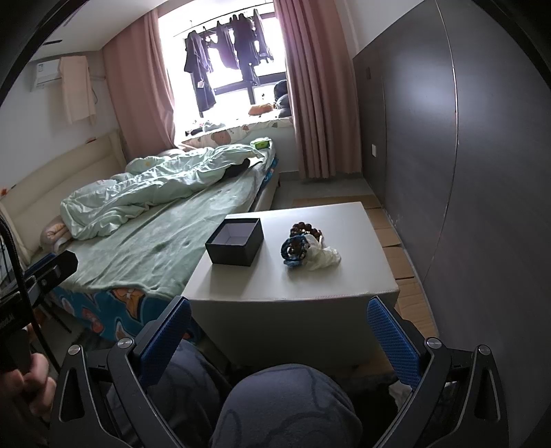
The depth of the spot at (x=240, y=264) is 0.47 metres.
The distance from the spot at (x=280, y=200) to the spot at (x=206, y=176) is 0.85 metres.
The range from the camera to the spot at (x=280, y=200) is 1.75 metres.
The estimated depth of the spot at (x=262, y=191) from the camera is 1.28 metres.
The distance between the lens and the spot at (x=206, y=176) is 0.99 metres.
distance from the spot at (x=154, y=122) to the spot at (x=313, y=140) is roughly 1.66 metres
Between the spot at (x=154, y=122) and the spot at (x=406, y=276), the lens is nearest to the spot at (x=406, y=276).
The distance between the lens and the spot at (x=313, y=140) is 1.70 metres.
